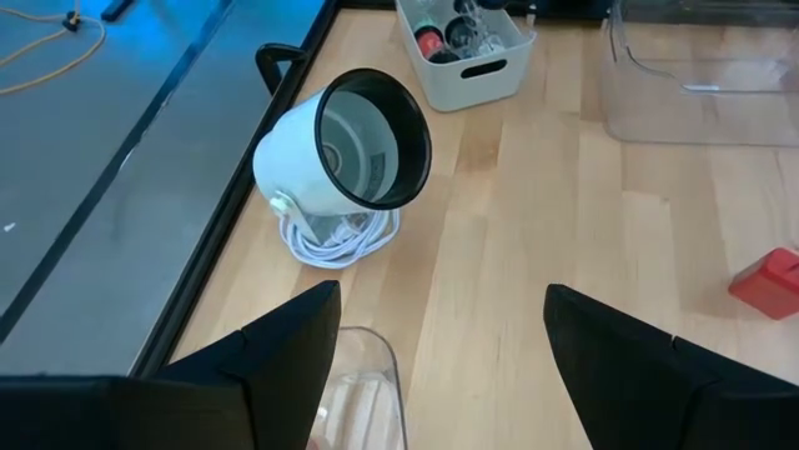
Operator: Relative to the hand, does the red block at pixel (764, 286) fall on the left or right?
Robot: right
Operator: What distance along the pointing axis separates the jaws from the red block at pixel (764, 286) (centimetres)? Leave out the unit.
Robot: 21.3
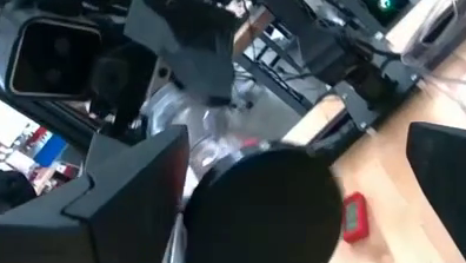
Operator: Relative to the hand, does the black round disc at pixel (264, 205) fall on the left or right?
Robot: left
